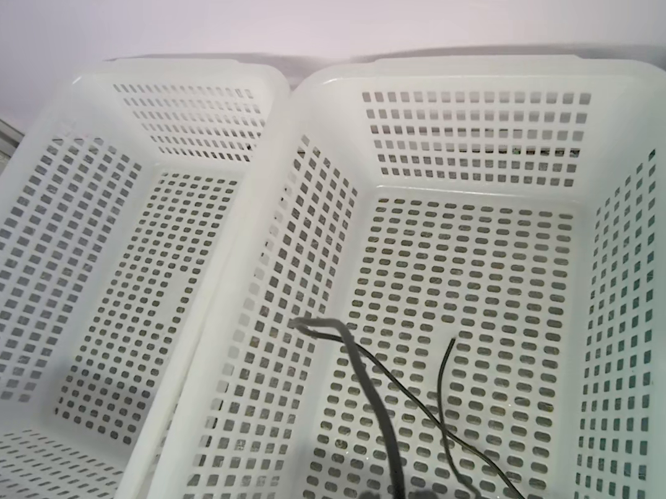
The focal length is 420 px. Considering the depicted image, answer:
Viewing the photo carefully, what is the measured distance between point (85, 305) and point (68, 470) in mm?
162

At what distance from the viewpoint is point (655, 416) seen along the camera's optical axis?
0.167m

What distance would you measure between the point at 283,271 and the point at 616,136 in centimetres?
24.5

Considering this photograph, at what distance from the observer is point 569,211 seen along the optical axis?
1.025 ft

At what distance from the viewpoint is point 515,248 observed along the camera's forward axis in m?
0.317

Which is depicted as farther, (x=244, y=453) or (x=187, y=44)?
(x=187, y=44)

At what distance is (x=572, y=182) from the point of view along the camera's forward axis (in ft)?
1.001

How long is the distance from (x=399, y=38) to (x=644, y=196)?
216mm

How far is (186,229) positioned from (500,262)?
1.052 feet

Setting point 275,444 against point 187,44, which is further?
point 187,44

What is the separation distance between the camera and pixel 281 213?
31.5cm

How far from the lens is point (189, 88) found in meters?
0.406

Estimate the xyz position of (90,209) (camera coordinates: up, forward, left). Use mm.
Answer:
(36, 472, 242)

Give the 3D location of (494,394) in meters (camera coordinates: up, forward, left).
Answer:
(-0.099, 0.284, -0.118)

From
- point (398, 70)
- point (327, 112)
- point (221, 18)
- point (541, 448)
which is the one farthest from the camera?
point (221, 18)

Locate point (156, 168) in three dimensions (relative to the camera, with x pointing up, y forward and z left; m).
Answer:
(0.084, 0.513, 0.193)

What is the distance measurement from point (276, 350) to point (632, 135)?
27.5 centimetres

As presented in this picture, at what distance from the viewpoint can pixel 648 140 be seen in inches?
8.98

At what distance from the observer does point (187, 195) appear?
485 millimetres

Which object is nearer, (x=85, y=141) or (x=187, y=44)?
(x=187, y=44)

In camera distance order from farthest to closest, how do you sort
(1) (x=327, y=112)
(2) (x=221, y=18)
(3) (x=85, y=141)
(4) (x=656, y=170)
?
(3) (x=85, y=141) > (2) (x=221, y=18) > (1) (x=327, y=112) > (4) (x=656, y=170)

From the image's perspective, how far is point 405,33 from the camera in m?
0.337

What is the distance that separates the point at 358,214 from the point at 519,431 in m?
0.213
